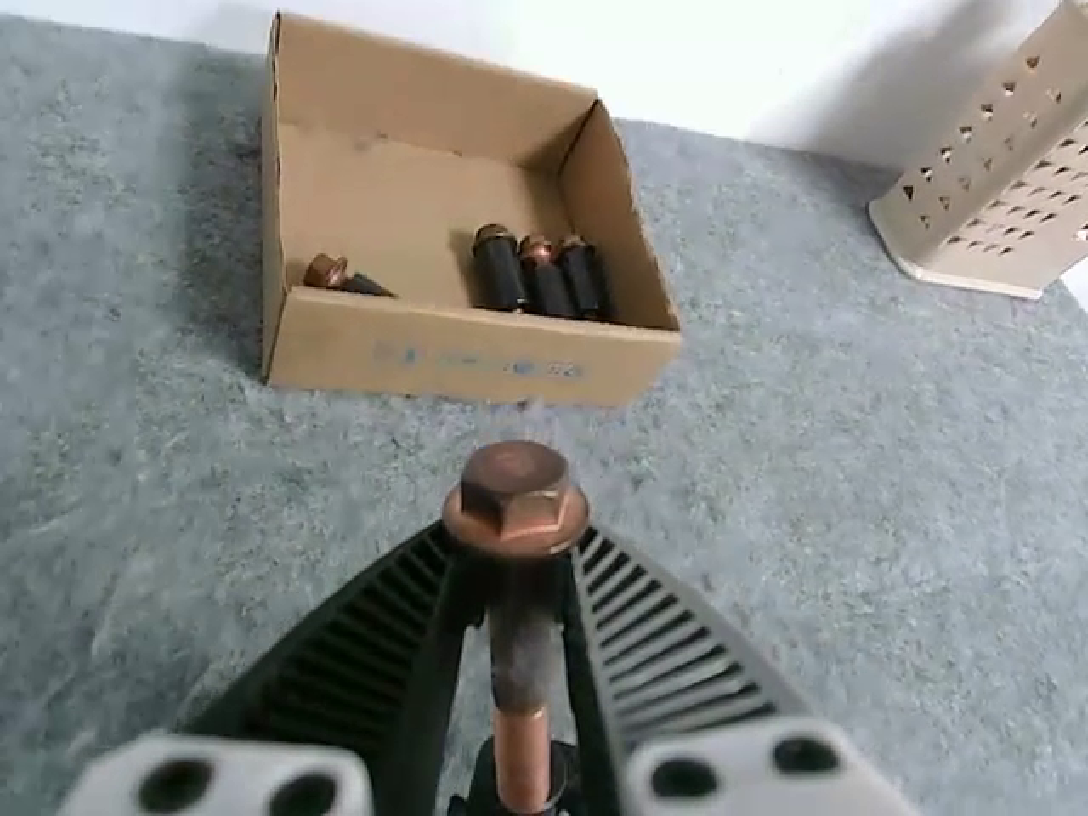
From this photo, how wide is the coppery hex-head bolt at pixel column 515, row 505?
=> About 0.022 m
Say which is nearer to the lens: the matt cardboard box at pixel column 402, row 145 or the coppery hex-head bolt at pixel column 515, row 505.
=> The coppery hex-head bolt
Find the real distance, not the image one, between the matt cardboard box at pixel column 402, row 145 and the coppery hex-head bolt at pixel column 515, row 505.
=> About 0.312 m
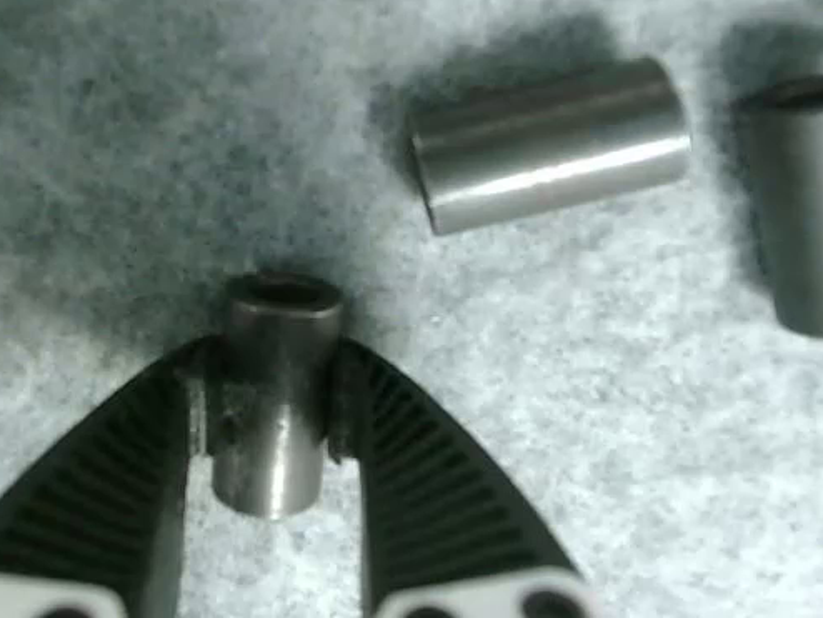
From this photo, how wide is the dark metal sleeve at pixel column 508, row 155?
=> About 0.016 m
